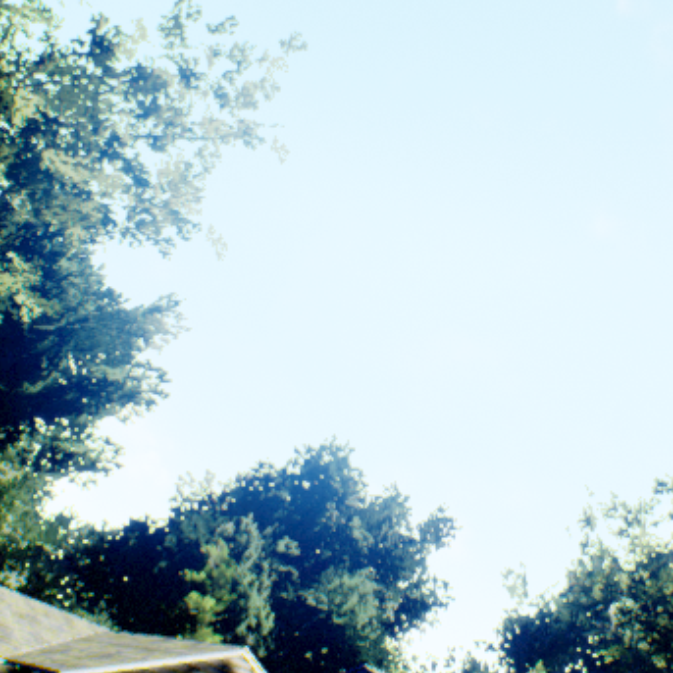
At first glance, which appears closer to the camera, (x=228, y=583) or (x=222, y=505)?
(x=228, y=583)

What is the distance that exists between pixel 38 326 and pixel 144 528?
21450mm

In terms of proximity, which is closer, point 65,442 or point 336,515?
point 65,442

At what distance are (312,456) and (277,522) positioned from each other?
29.6 ft

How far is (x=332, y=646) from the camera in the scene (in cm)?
6127

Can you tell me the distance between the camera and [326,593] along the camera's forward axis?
181 ft

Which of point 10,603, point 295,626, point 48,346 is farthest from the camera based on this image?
point 295,626

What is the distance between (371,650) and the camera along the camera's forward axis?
55787 mm

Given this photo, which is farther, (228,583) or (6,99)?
(228,583)

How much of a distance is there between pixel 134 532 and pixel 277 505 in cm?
1287

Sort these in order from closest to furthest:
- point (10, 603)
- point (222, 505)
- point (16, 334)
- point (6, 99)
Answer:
point (6, 99), point (10, 603), point (16, 334), point (222, 505)

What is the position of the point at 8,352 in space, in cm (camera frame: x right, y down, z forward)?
(-2561, 76, 5665)

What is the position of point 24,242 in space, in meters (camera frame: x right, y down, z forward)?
(-22.40, -7.35, 50.67)

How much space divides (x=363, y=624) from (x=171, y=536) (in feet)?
54.6

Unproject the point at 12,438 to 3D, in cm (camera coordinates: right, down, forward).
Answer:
(-2509, 764, 5712)

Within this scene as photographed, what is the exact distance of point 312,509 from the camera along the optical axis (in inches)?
2581

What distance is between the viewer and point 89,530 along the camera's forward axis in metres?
63.8

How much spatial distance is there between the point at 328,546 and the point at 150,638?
39593 mm

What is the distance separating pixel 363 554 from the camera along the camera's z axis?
6563cm

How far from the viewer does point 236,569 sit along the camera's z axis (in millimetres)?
55699

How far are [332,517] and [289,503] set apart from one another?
459 cm

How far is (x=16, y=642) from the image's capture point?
25.4 metres

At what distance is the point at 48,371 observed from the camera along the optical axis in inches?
2061
